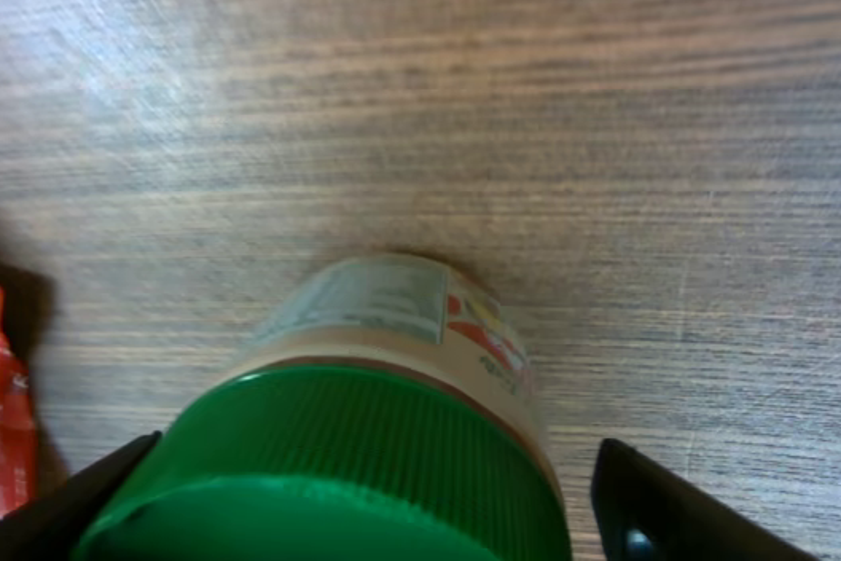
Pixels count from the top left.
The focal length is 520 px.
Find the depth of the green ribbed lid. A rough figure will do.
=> 54 mm
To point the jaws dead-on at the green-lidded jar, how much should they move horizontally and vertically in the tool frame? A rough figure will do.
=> 2 mm to the left; 30 mm up
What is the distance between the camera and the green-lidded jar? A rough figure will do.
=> 56 mm
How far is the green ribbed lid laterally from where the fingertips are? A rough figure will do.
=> 5 mm to the left
